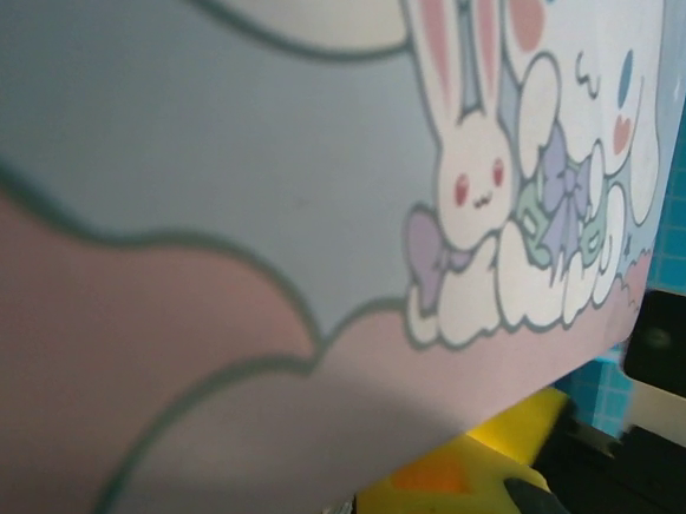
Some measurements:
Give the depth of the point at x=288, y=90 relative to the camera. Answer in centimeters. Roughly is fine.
5 centimeters

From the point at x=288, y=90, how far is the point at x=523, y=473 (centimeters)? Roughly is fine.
6 centimeters

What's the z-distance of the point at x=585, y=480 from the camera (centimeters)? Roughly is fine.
18 centimeters

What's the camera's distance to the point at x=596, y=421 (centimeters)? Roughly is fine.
60 centimeters

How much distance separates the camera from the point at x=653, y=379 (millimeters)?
192 millimeters

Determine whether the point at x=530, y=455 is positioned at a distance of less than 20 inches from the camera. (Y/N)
Y

